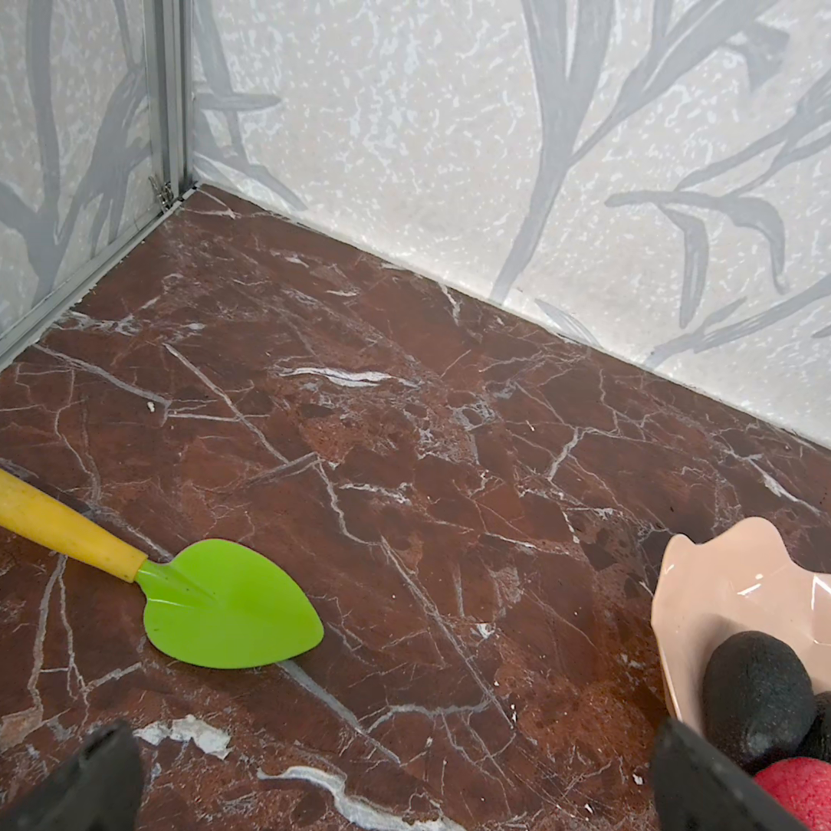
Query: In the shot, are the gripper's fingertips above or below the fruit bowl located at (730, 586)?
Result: Below.
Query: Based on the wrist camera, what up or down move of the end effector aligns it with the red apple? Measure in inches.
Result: 7.2 down
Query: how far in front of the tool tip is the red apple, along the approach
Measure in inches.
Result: 4.3
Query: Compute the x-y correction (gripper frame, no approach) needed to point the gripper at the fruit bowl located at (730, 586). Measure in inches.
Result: 10.3 right, then 6.7 down
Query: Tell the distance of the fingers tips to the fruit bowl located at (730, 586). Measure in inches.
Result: 15.7
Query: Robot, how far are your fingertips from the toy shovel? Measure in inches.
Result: 9.2
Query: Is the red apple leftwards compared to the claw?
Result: No.
